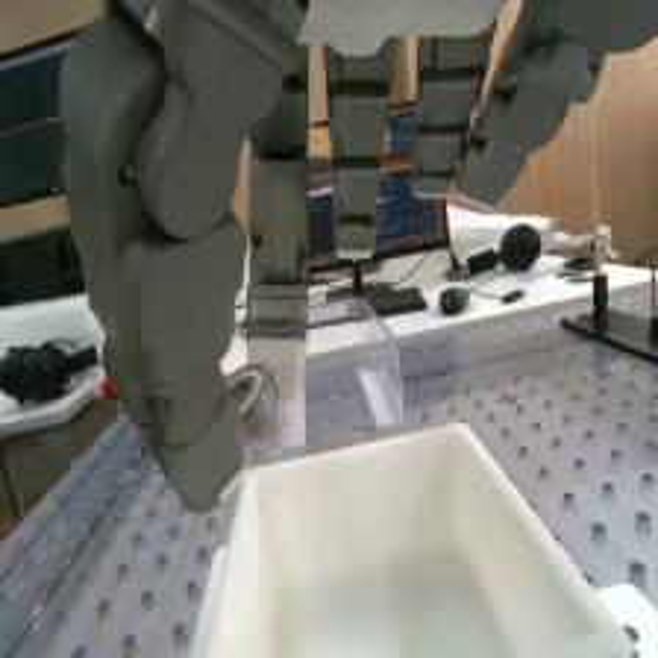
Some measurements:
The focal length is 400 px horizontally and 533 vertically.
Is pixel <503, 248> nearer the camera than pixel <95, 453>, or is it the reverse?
pixel <95, 453>
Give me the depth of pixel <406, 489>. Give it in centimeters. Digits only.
20.4
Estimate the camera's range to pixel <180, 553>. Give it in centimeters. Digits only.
24.7
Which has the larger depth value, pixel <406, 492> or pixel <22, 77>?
pixel <22, 77>
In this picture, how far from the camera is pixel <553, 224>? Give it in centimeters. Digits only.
129.2
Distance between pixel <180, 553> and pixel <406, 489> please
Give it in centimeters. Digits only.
14.5
